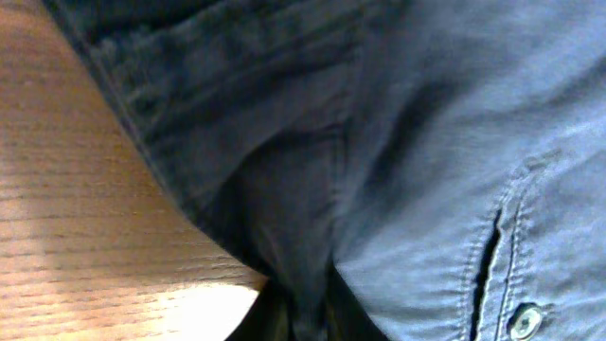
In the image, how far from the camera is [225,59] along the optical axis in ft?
0.24

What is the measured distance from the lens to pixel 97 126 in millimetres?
70

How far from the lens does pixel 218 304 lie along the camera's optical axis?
3.82 inches

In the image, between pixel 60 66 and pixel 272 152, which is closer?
pixel 60 66

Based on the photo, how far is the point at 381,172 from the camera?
96 millimetres

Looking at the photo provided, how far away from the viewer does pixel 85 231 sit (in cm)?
7.7

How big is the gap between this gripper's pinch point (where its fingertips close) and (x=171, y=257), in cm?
3.9

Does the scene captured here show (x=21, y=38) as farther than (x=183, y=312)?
No

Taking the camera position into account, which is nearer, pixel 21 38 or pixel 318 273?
pixel 21 38

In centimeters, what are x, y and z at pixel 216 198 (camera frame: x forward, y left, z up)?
(8.4, 2.4, -0.7)

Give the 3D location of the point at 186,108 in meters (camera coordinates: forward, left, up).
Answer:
(0.074, 0.029, 0.015)

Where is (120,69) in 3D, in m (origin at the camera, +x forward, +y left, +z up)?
(0.067, 0.040, 0.022)

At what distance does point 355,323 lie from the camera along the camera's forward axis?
6.2cm

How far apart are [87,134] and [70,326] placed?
0.183 feet

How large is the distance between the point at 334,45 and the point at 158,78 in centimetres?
4.3

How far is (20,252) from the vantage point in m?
0.07

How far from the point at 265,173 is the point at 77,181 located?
0.04m

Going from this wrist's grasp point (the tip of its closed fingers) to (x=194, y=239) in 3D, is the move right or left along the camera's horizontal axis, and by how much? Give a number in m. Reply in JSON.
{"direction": "left", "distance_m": 0.030}

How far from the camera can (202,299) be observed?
3.72 inches

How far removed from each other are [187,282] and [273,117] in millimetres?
55

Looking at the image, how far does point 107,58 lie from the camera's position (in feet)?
0.21

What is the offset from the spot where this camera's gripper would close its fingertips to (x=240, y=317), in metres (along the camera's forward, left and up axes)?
(0.006, 0.020, -0.015)

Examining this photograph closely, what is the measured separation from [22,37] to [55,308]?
0.07 m

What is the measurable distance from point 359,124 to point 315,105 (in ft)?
0.05
